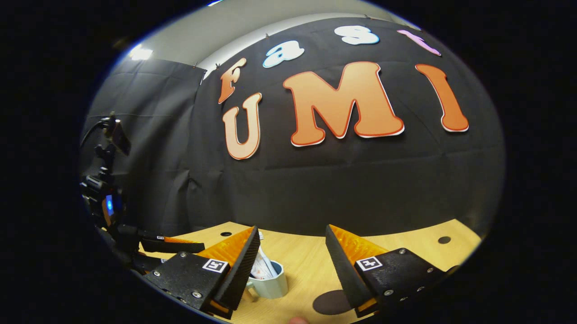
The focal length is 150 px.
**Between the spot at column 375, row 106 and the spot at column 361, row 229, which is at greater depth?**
The spot at column 361, row 229

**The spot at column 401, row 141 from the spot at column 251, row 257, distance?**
About 44.7 cm

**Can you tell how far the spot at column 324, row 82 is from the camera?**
About 40.6 cm

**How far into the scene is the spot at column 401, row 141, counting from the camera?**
About 31.7 cm

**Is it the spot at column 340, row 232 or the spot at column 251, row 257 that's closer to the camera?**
The spot at column 251, row 257

